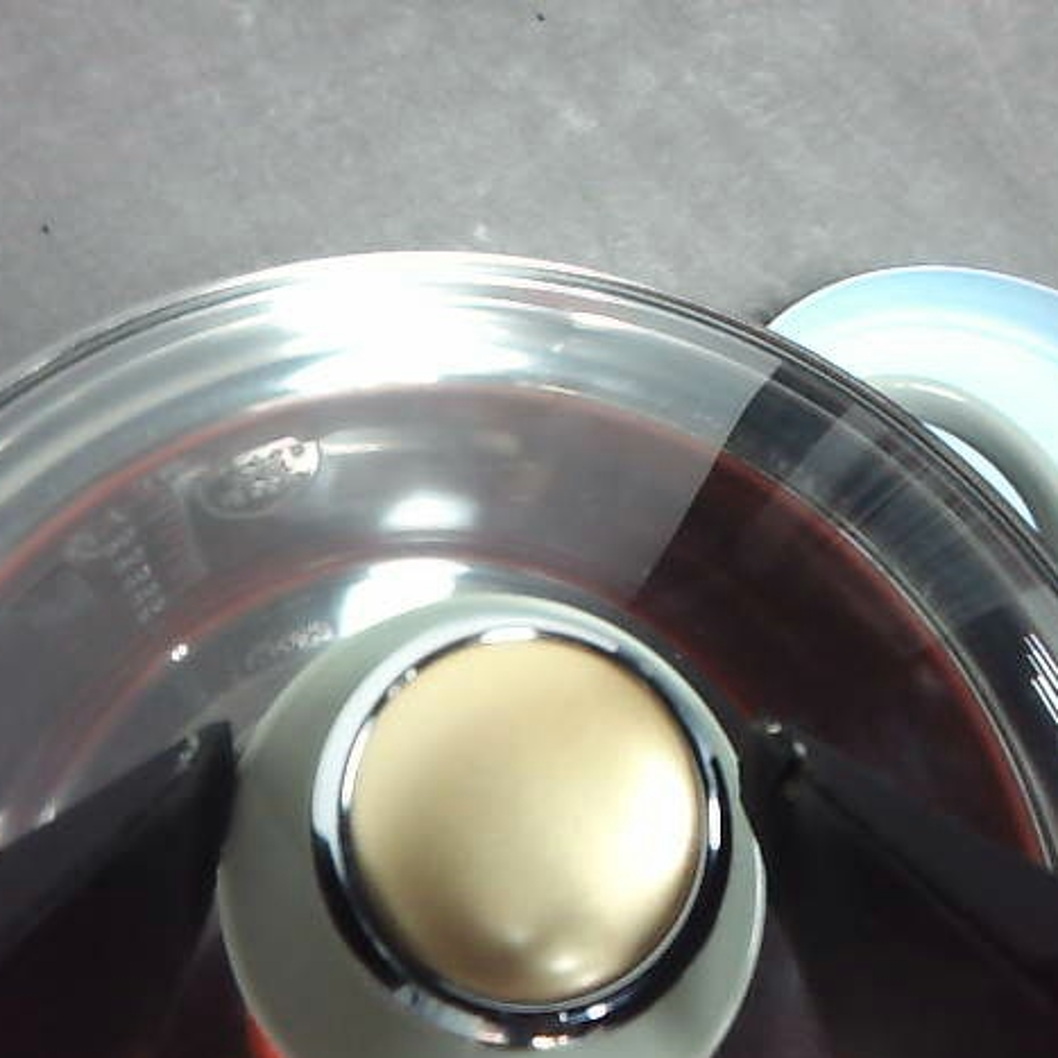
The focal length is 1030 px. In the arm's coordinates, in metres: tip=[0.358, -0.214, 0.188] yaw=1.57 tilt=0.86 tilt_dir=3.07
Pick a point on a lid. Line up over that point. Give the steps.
Lid: at (288, 458)
Spot straight below the gripper: (489, 752)
Offset right in the picture ≈ -0.038 m
Offset up in the picture ≈ 0.076 m
Picture right, in the arm's axes = (cos(yaw), sin(yaw)) = (cos(1.57), sin(1.57)) = (0.001, 1.000)
Picture up, in the arm's axes = (-sin(yaw), cos(yaw)) = (-1.000, 0.001)
Move = offset right × picture right + offset up × picture up = -0.038 × (0.001, 1.000) + 0.076 × (-1.000, 0.001) = (-0.076, -0.038) m
Goal = tip + move = (0.358, -0.214) + (-0.076, -0.038) = (0.282, -0.252) m
Length of the move = √((-0.076)² + (-0.038)²) = 0.085 m
Lined up already (within 0.02 m)? 0.085 ≥ 0.02, so no
